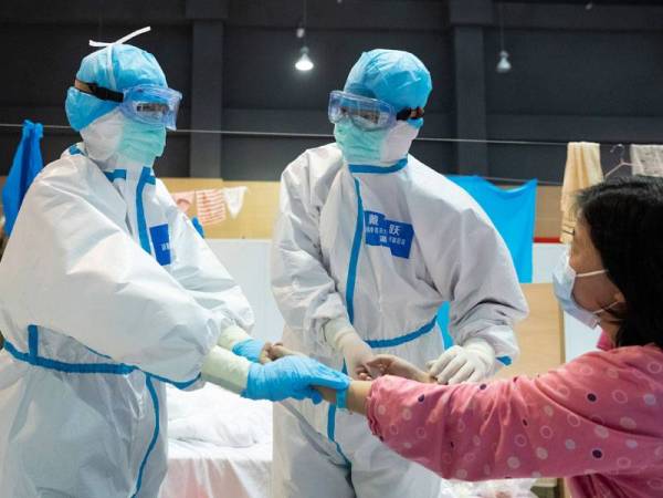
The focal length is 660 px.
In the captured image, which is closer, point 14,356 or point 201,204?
point 14,356

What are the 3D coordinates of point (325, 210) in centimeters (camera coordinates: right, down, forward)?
(-2, -10, 167)

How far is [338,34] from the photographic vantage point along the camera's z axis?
8312 mm

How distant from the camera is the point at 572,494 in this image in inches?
43.4

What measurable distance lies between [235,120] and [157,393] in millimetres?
6932

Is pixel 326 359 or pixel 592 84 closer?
pixel 326 359

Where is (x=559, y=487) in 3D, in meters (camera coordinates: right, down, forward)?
(1.15, 1.20, 3.32)

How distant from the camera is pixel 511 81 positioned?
8469 millimetres

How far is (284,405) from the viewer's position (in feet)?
5.30

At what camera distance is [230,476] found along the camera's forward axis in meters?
2.52

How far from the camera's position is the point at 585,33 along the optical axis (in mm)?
8539

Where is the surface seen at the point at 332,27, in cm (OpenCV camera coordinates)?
(1, -279, 827)

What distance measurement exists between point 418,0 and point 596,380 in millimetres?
8202

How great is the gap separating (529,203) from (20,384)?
13.2 ft

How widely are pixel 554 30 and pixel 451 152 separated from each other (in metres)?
2.13

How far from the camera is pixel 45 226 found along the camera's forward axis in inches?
49.5

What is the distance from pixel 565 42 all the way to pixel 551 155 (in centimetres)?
146

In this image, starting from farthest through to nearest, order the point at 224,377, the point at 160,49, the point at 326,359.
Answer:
the point at 160,49, the point at 326,359, the point at 224,377

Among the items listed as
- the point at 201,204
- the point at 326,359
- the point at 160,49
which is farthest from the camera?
the point at 160,49

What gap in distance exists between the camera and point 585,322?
1.24 metres

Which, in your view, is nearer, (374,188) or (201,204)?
(374,188)

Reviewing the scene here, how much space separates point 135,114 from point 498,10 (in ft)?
25.8

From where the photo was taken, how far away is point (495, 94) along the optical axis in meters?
8.44
